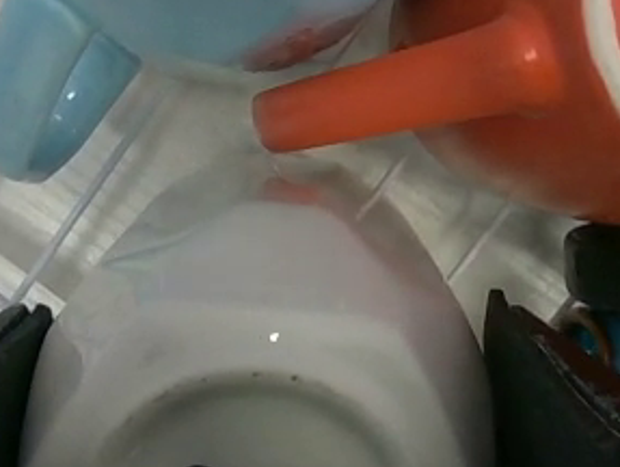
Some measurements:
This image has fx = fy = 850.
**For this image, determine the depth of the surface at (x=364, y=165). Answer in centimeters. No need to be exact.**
approx. 24cm

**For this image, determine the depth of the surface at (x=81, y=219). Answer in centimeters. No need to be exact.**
approx. 24cm

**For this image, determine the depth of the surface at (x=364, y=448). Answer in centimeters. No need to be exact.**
approx. 10cm

